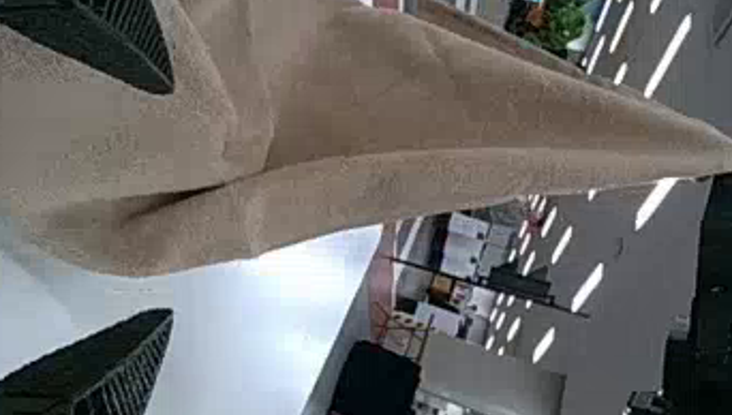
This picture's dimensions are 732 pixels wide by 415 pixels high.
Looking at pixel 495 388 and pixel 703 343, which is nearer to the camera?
pixel 703 343

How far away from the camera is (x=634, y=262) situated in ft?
16.846

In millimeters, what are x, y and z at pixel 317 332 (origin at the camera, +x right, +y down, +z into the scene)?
(-78, 202, 747)

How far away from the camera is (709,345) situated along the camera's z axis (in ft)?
1.109

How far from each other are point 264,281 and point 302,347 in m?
0.232

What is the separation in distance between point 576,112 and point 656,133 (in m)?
0.055

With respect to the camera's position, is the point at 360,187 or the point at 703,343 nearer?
the point at 360,187

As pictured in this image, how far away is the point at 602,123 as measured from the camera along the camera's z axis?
33.4cm

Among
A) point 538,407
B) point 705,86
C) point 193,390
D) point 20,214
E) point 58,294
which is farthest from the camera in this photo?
point 538,407

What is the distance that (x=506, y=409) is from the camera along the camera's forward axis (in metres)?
6.177

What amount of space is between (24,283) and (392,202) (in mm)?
200

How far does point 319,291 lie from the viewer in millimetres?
693

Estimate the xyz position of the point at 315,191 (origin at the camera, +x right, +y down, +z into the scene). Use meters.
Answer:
(-0.031, -0.010, 0.280)

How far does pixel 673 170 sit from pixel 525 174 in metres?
0.116

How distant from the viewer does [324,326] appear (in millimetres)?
773

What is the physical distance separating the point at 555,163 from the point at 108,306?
29.3 centimetres

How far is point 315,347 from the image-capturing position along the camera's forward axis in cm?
75.4

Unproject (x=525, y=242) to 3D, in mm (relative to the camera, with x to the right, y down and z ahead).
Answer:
(3062, 679, 9009)

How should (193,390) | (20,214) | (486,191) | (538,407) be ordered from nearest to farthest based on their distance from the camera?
(20,214) < (486,191) < (193,390) < (538,407)

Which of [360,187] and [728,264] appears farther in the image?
[728,264]

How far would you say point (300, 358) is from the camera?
69.6cm

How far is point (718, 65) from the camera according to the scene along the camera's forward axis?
4644mm

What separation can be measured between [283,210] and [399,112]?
0.123m
